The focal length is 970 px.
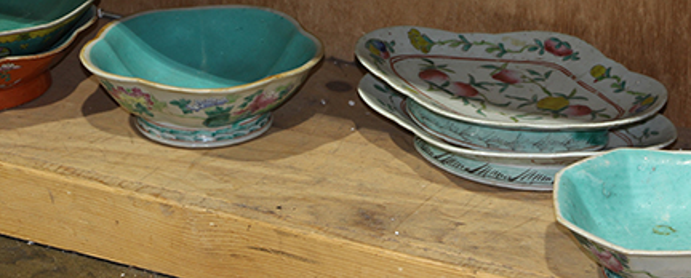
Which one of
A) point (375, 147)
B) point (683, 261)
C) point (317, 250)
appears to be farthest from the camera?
point (375, 147)

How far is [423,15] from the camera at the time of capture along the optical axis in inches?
51.3

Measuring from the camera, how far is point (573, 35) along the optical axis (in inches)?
47.8

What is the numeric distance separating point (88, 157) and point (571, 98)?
57 cm

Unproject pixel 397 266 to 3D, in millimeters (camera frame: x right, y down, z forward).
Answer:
(50, 122, 933)

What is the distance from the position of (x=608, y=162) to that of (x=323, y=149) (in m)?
0.34

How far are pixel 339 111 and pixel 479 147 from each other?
239 mm

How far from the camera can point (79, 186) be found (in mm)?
1044

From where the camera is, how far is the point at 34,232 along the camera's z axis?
1.11 m

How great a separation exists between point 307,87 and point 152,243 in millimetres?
351

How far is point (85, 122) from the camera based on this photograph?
1193 millimetres

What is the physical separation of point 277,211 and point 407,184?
0.49 ft

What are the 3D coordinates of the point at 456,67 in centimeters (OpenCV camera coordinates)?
(14, -9, 120)

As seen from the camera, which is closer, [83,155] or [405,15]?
[83,155]

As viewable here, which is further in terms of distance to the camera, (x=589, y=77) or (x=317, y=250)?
(x=589, y=77)

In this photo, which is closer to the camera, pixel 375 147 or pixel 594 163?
pixel 594 163

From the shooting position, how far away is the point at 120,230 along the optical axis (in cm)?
105

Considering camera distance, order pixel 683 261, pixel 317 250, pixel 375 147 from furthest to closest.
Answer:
pixel 375 147 → pixel 317 250 → pixel 683 261

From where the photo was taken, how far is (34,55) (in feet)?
3.82

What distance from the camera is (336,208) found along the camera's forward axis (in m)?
1.01

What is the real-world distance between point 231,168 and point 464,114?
273mm

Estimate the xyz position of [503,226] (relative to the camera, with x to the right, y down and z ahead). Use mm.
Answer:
(158, 87, 978)

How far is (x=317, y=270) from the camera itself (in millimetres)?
977
